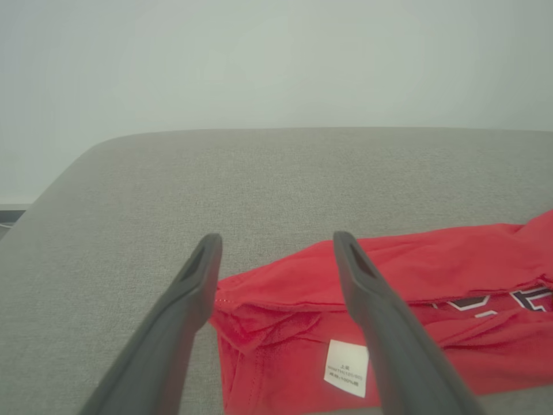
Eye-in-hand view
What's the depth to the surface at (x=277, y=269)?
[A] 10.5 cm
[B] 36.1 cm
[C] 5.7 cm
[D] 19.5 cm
[D] 19.5 cm
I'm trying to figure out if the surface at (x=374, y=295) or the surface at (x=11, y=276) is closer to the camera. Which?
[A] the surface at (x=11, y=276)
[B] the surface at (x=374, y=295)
[B] the surface at (x=374, y=295)
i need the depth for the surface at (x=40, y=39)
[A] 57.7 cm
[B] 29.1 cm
[A] 57.7 cm
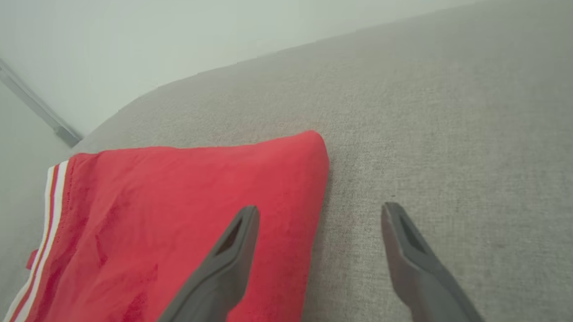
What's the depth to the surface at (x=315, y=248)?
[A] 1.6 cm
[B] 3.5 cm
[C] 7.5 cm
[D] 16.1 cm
[D] 16.1 cm
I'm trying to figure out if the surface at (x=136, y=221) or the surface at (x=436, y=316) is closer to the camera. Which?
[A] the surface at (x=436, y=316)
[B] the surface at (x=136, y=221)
[A] the surface at (x=436, y=316)
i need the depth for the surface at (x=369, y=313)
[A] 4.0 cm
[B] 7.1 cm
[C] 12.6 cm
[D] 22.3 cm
[C] 12.6 cm
